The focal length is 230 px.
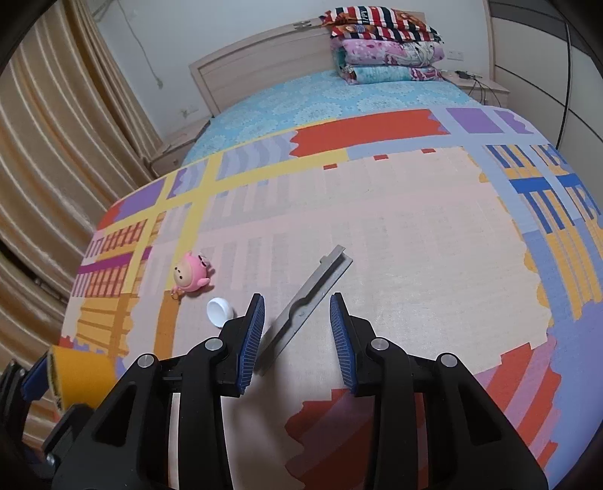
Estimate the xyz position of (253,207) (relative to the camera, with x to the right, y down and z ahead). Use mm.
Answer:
(-44, -36, 210)

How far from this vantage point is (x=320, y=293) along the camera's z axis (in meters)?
0.15

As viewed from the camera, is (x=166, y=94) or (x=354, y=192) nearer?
(x=354, y=192)

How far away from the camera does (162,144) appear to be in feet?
5.31

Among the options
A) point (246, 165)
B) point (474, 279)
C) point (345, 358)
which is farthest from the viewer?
point (246, 165)

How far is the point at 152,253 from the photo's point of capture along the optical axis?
22.4 cm

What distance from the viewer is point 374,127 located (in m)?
0.23

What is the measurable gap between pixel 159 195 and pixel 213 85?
5.399 feet

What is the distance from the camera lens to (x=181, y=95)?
142.0 cm

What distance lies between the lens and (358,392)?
64 mm

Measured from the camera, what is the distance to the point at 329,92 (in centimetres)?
102.8

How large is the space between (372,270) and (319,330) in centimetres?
5.0

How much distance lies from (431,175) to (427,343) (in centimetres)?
13.8

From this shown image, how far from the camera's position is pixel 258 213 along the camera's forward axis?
0.20 meters

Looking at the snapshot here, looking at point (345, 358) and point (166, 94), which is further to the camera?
point (166, 94)

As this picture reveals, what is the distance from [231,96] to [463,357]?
1.93 meters

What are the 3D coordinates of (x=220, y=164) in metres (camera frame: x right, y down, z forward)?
(-0.106, -0.107, 0.279)

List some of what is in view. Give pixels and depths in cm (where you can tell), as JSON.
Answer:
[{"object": "pink pig toy", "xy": [190, 277], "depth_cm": 16.1}, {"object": "grey metal strip", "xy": [307, 307], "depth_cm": 14.3}, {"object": "tape roll", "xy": [81, 373]}, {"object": "mat", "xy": [433, 234], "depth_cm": 14.2}, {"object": "white bottle cap", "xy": [219, 311], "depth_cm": 14.6}]
